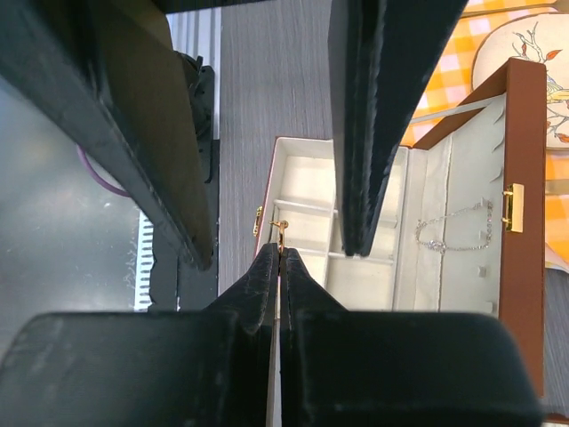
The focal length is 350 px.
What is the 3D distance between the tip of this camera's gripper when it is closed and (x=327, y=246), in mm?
295

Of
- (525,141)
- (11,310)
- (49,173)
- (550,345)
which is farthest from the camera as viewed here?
(49,173)

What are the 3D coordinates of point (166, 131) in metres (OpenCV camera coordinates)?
(-0.030, -0.021, 0.088)

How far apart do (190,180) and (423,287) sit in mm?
317

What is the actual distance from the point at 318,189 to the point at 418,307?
0.200 meters

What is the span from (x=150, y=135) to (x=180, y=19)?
0.639 metres

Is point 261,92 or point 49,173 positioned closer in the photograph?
point 261,92

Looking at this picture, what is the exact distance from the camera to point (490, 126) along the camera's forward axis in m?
0.289

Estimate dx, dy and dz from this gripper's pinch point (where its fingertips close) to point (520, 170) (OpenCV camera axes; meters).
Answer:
(0.162, -0.047, 0.084)

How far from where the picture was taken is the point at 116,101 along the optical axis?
65mm

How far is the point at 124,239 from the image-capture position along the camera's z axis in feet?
1.737

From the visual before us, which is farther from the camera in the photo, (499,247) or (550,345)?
(550,345)

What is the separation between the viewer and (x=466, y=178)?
1.036ft

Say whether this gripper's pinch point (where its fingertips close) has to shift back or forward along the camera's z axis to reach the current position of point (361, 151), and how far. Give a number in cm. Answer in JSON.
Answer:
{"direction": "back", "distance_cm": 7.4}

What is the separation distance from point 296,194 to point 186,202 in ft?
1.289

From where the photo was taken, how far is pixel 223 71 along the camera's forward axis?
56.7 centimetres

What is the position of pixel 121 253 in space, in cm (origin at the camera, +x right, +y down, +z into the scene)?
(-24.9, 6.2, 52.5)

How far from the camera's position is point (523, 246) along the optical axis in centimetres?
22.3

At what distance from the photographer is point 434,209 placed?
0.363 m

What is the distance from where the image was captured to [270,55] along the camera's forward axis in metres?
0.556

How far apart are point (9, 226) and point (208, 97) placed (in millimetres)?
396

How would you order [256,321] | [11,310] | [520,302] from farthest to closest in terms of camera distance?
[11,310] → [520,302] → [256,321]

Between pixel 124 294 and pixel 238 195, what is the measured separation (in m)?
0.224

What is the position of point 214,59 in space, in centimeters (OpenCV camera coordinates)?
(-11.8, -25.5, 57.5)

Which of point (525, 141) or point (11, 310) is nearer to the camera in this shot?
point (525, 141)

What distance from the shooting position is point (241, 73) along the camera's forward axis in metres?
0.559

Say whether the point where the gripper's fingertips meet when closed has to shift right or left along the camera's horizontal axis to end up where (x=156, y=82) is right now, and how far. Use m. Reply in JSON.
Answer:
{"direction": "left", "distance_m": 0.029}
